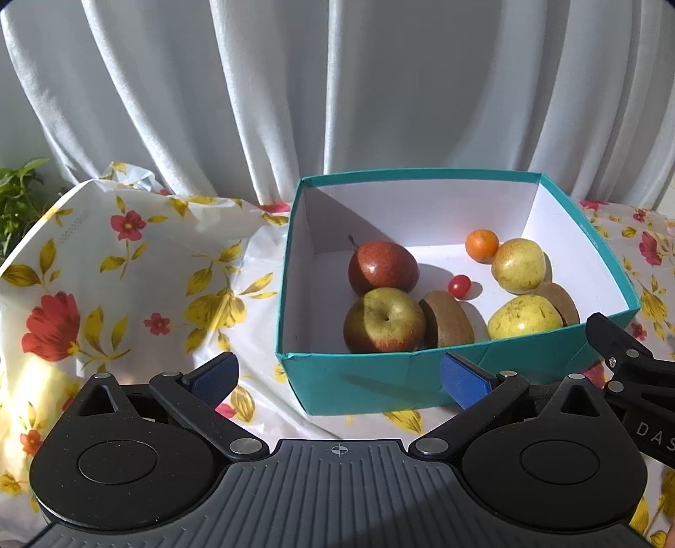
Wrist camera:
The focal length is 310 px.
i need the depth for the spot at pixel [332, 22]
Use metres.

Approx. 0.253 meters.

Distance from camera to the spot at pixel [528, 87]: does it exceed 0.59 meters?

Nope.

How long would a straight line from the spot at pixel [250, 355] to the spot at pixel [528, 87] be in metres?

Approx. 0.496 meters.

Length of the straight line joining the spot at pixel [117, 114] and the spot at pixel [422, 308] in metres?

Approx. 0.490 meters.

